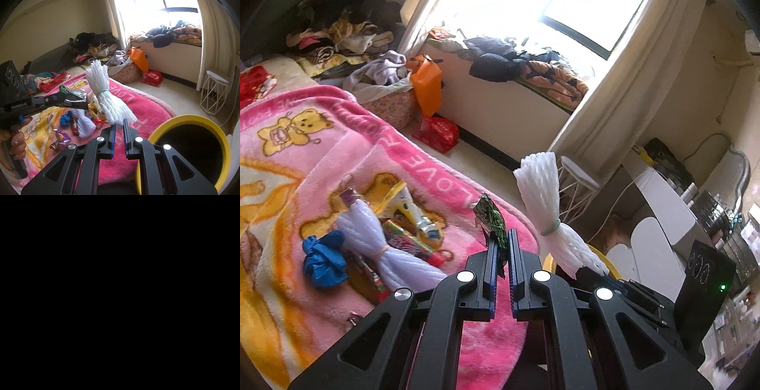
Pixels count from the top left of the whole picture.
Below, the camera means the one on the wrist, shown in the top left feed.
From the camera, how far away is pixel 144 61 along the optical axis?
1410 mm

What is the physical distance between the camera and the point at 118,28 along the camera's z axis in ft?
4.64

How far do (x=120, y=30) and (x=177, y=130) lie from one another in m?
1.87

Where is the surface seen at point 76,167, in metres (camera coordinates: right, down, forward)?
(-0.033, 0.053, 0.050)

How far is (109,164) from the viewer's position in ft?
0.61

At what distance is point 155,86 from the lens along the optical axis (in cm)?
133.6

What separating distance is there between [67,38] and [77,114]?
2432 mm

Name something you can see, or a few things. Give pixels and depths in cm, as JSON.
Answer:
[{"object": "crumpled green-and-black snack wrapper", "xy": [75, 98], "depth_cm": 17.1}, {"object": "pink cartoon blanket", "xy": [148, 110], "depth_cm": 30.1}, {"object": "purple candy wrapper", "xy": [60, 137], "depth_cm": 20.9}, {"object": "crumpled blue glove", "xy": [66, 117], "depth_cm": 29.9}, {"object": "yellow-rimmed trash bin", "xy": [193, 118], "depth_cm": 19.6}]

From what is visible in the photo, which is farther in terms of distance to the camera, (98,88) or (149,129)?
(149,129)

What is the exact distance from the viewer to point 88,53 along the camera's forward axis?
152.8 cm

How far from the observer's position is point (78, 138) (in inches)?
9.99

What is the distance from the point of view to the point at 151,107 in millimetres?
312

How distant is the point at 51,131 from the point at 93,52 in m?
1.60

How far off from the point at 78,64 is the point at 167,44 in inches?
65.25

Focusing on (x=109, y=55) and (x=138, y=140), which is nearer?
(x=138, y=140)

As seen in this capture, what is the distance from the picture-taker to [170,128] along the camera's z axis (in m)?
0.20

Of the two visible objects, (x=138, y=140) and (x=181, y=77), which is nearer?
(x=138, y=140)

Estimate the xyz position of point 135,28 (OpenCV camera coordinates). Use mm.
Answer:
(375, -1662, 1685)
